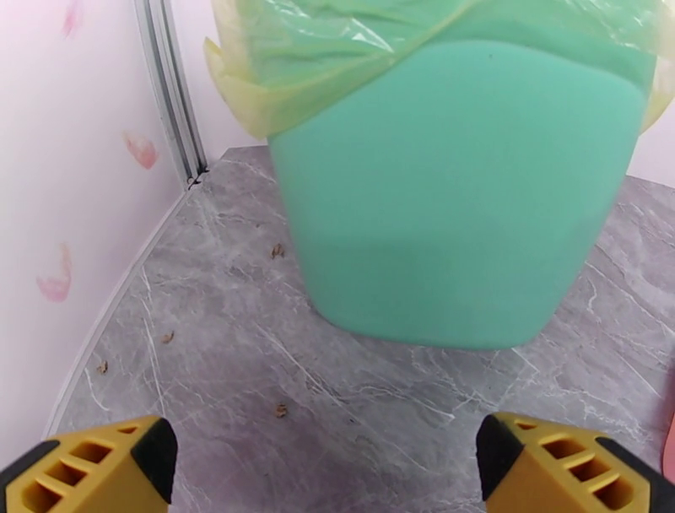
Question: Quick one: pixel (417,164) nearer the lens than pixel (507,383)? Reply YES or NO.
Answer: YES.

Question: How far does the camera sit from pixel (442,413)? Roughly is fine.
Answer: I'd say 19 cm.

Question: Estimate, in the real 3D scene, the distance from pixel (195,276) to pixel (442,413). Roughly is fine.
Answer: Approximately 22 cm.

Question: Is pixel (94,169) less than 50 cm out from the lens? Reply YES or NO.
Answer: YES.

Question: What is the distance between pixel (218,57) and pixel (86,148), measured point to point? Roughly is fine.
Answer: I get 27 cm.

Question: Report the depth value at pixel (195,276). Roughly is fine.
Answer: Looks like 29 cm.

